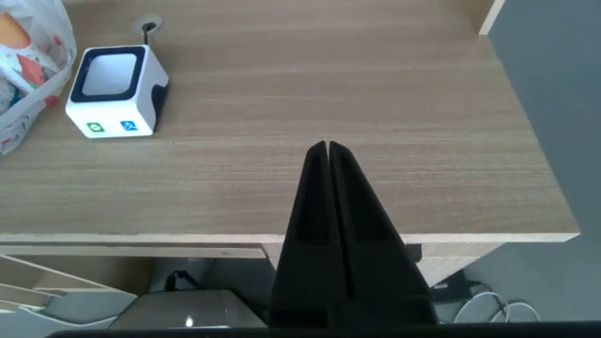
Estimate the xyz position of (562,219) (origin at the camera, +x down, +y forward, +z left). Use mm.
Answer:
(59, 354, -304)

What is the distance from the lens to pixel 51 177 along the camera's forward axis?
396mm

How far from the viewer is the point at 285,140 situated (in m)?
0.414

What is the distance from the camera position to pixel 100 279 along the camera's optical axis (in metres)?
0.810

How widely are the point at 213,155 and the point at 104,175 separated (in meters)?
0.141

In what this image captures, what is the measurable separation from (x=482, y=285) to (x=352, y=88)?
3.002ft

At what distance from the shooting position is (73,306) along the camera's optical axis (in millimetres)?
989

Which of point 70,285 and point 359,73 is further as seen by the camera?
point 70,285

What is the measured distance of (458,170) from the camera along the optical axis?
39.1 cm

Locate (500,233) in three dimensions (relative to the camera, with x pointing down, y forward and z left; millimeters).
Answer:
(74, 348, -227)

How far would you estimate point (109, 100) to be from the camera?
1.257 feet

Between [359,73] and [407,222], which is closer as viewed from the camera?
[407,222]

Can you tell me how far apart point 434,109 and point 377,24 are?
0.709 feet

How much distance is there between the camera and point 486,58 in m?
0.499

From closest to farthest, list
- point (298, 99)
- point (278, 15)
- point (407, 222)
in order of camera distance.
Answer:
point (407, 222) < point (298, 99) < point (278, 15)

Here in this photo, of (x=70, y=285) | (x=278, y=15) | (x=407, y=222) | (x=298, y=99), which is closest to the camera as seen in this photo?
(x=407, y=222)

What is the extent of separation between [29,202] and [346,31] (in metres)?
0.533

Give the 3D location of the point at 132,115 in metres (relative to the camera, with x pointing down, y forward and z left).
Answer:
(-0.067, 0.391, 0.212)

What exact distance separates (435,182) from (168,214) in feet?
1.062

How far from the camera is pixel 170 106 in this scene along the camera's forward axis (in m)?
0.456

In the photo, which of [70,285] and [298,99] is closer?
[298,99]

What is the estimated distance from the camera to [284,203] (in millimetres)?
366

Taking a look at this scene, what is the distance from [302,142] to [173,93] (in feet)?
0.729
